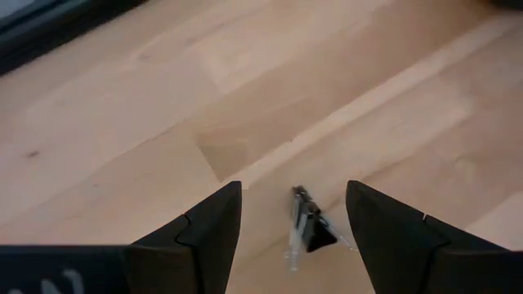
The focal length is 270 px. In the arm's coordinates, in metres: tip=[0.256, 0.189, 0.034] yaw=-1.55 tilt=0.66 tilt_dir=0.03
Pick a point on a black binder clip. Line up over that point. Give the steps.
Black binder clip: pixel (309, 229)
Spot straight below the gripper: (281, 206)
Error right in the image ≈ 0.015 m
Error up in the image ≈ -0.012 m
Image right, in the arm's axes = (cos(yaw), sin(yaw)) = (cos(-1.55), sin(-1.55)) = (0.021, -1.000)
Image up, in the arm's axes = (-sin(yaw), cos(yaw)) = (1.000, 0.021)
Move = error right · image right + error up · image up = 0.015 · (0.021, -1.000) + (-0.012) · (1.000, 0.021) = (-0.012, -0.015) m
New position = tip + move = (0.256, 0.189) + (-0.012, -0.015) = (0.244, 0.174) m
Length of the move = √((-0.012)² + (-0.015)²) = 0.019 m
Lined up before moving (within 0.02 m)? 0.019 < 0.02, so yes
